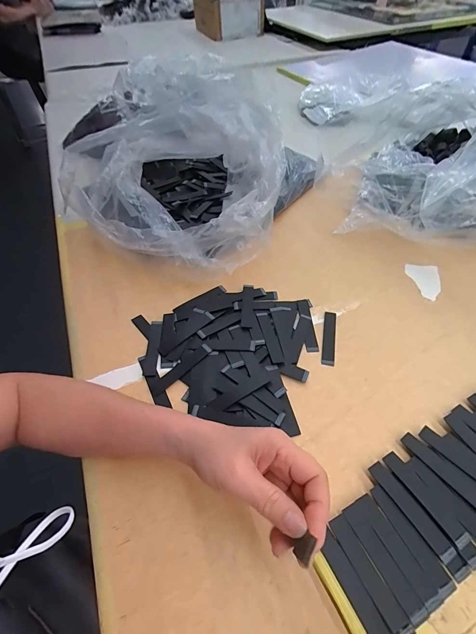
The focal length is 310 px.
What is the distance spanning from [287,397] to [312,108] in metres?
0.89

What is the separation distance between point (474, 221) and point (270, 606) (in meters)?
0.54

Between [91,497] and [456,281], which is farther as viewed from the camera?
[456,281]

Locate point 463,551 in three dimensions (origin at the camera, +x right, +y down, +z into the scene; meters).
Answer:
(0.204, 0.213, 0.282)

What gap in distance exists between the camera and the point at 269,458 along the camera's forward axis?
25.5 centimetres

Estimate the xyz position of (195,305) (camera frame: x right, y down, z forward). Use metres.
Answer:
(-0.065, -0.018, 0.483)

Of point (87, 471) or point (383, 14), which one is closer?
point (87, 471)

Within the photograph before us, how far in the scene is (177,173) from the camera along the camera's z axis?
2.332 feet

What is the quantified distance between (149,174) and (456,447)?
2.313ft

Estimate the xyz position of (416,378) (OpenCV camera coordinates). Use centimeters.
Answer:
(23.1, 8.0, 40.4)

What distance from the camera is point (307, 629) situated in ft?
0.85

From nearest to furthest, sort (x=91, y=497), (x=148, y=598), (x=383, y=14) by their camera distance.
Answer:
(x=148, y=598)
(x=91, y=497)
(x=383, y=14)

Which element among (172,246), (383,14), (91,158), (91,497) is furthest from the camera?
(383,14)

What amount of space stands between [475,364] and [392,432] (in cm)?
15.9

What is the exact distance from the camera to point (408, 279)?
518mm

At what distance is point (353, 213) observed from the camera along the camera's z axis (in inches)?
23.44

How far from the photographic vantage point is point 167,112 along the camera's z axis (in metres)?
0.56

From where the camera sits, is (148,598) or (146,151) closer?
(148,598)

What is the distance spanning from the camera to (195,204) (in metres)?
0.61

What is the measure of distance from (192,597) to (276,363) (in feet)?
0.81

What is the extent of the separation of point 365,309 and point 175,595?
1.359 ft

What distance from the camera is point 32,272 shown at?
1.64 m

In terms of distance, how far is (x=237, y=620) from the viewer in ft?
0.86
